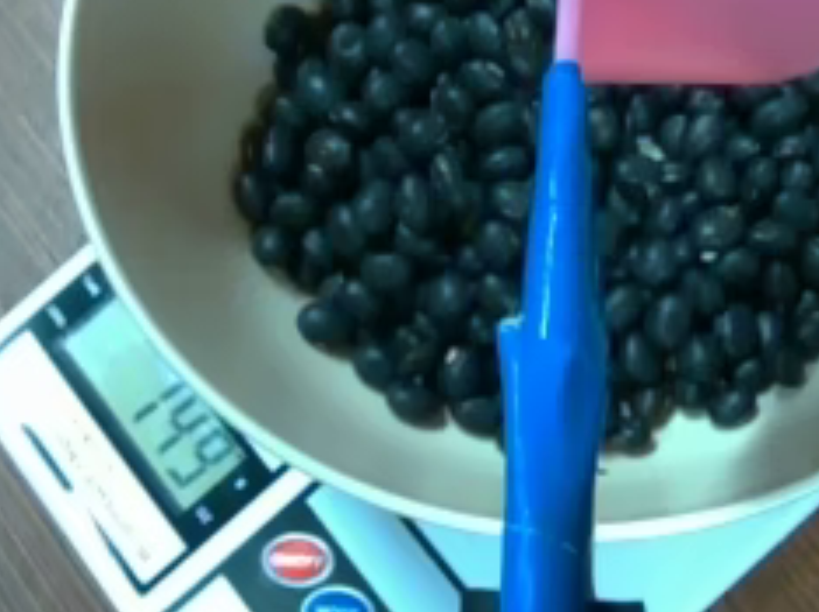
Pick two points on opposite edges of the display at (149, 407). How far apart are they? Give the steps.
Physical size ≈ 4.9 cm
Edges: (83, 324), (214, 488)
Size in the image = √((214 - 83)² + (488 - 324)²) = 210 px
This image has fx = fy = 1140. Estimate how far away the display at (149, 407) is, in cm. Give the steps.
Depth = focal length · physical size / size in the image = 1140 · 4.9 / 210 = 26.6 cm
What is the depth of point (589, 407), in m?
0.08
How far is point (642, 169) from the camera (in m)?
0.23
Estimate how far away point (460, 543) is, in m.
0.23
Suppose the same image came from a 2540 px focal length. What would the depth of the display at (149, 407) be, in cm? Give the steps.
Depth = focal length · physical size / size in the image = 2540 · 4.9 / 210 = 59.3 cm
